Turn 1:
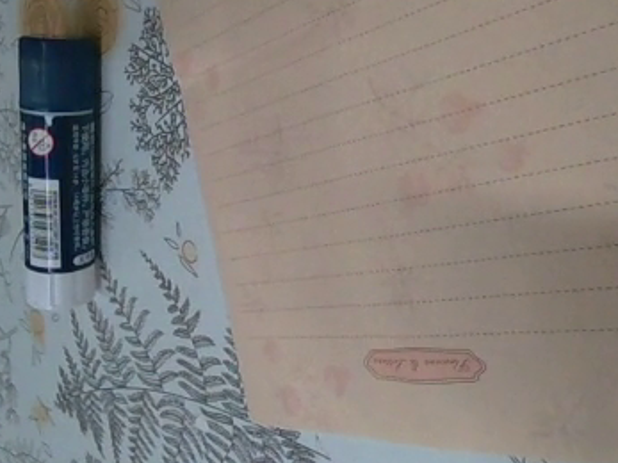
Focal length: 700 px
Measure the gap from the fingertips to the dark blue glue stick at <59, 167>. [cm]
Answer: 17.2
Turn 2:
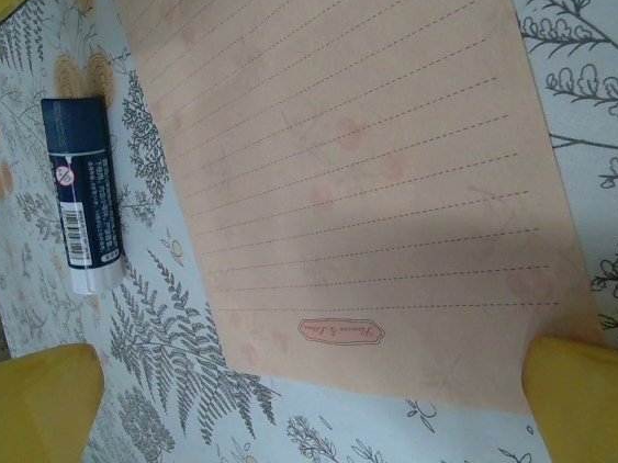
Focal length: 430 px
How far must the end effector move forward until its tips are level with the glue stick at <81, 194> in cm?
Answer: 11.5
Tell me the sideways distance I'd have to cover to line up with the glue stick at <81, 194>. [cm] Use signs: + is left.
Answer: +10.8
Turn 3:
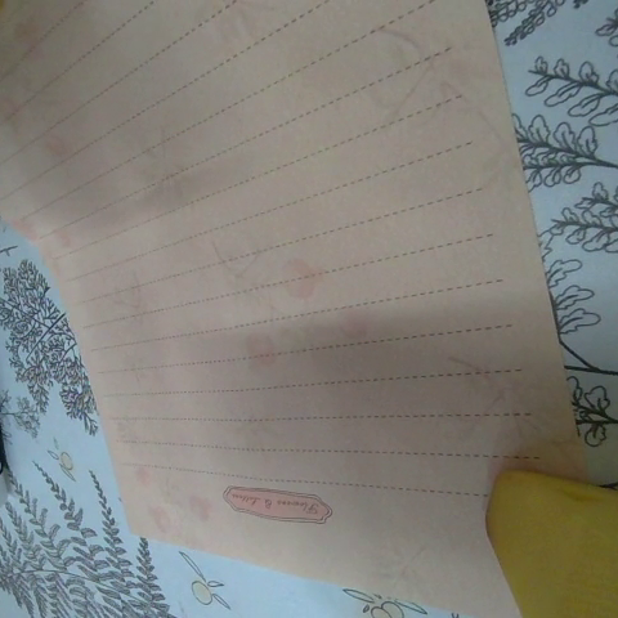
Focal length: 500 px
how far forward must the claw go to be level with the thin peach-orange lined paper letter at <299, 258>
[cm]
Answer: 3.5
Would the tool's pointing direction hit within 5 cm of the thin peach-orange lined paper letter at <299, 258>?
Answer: Yep
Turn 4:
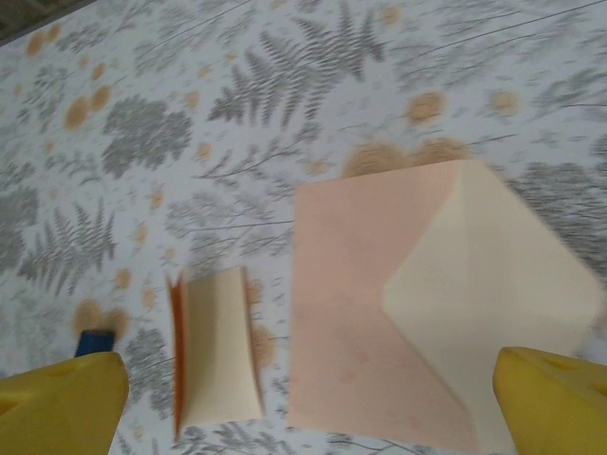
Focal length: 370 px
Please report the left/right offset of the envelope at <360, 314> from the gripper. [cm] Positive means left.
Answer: -3.4
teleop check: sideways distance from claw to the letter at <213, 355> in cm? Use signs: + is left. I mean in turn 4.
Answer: +6.8
